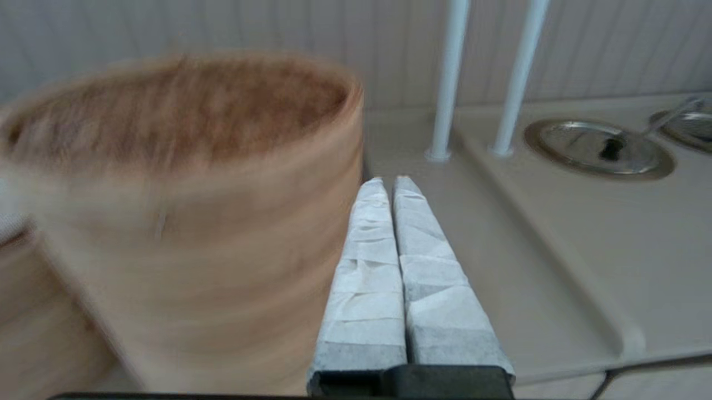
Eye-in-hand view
How far away from the viewer does the surface at (x=367, y=80) sit, in centimetres? Tell me briefly.
Answer:
Approximately 83.6cm.
